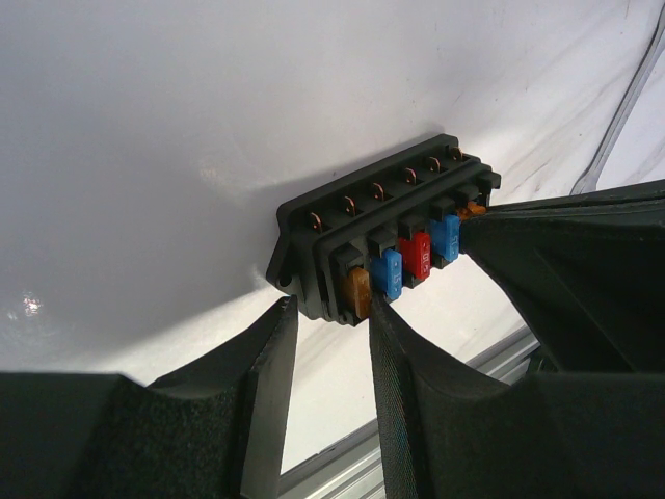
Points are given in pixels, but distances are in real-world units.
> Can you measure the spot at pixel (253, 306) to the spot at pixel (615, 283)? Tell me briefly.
Looks like 12.4 centimetres.
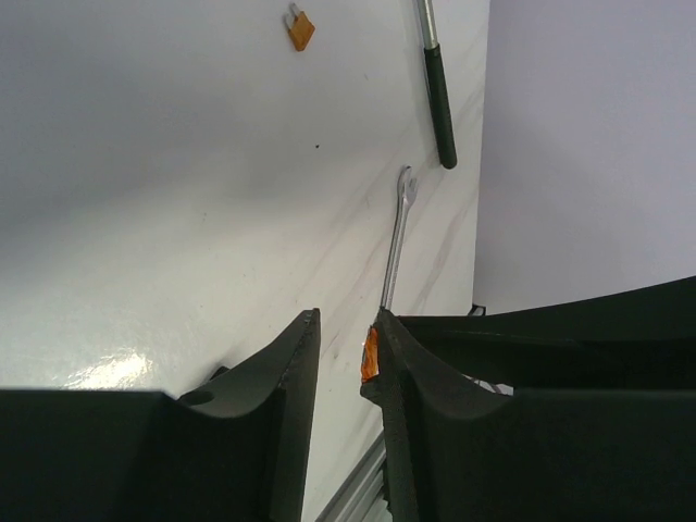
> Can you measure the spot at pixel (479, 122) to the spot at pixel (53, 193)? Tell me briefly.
Looks like 55.9 centimetres.
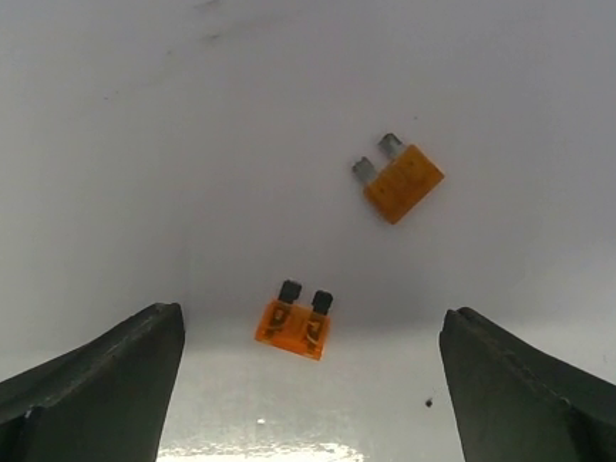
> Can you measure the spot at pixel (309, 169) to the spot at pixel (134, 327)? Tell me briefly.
Looks like 5.9 centimetres.
